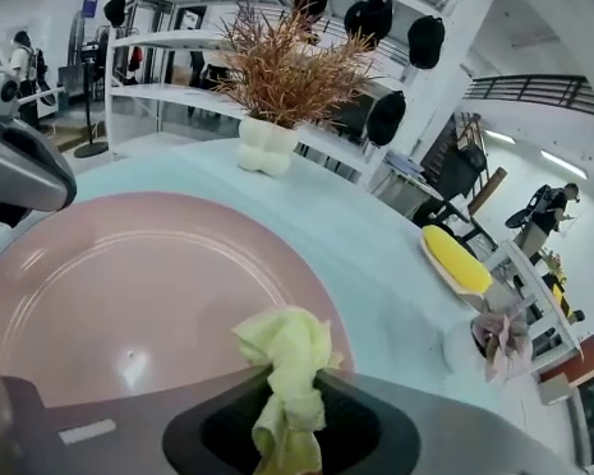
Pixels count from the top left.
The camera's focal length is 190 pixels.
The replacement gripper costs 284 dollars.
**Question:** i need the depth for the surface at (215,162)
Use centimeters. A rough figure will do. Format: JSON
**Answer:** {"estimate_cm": 30}

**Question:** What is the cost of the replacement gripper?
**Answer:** The replacement gripper costs 284 dollars.

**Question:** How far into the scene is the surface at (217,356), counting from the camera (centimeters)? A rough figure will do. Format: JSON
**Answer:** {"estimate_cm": 10}

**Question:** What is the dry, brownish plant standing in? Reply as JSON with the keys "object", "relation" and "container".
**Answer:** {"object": "dry brownish plant", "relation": "in", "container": "white pot"}

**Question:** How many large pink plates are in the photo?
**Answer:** One

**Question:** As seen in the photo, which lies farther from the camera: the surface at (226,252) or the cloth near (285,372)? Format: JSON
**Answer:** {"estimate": "surface at (226,252)"}

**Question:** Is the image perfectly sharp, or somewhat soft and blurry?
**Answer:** Somewhat soft and blurry

